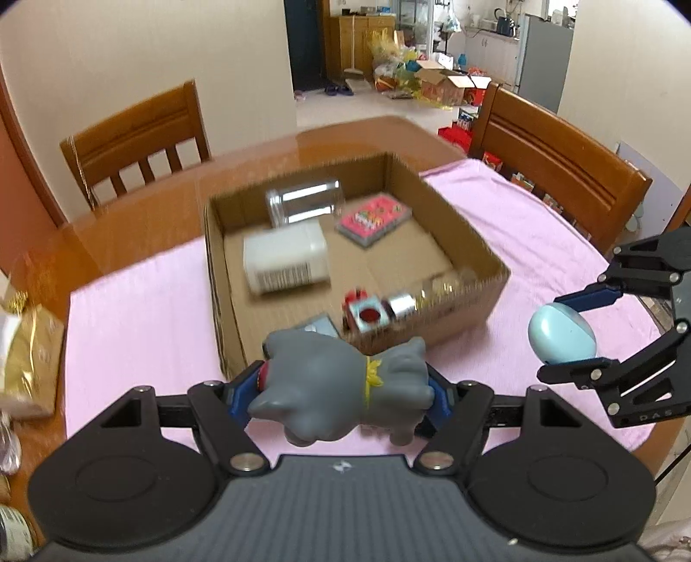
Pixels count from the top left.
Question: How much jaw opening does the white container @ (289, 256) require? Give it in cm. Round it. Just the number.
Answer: 8

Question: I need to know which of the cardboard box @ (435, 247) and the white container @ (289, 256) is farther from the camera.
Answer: cardboard box

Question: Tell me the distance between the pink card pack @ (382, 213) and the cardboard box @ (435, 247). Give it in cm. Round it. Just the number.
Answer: 8

